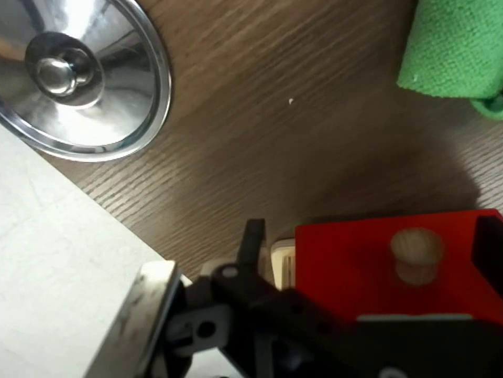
Report the depth value at the round wooden knob. Report lengths in mm. Roughly is fine. Spell it out. Answer: One hundred sixty-two millimetres.
Width of the round wooden knob please. Report lengths in mm. Roughly is fine. Spell it out. Answer: Twenty-two millimetres.
So how far away from us is the metal lid in this picture? Report lengths in mm. Roughly is fine. Spell it out. Answer: One hundred eighty-seven millimetres.
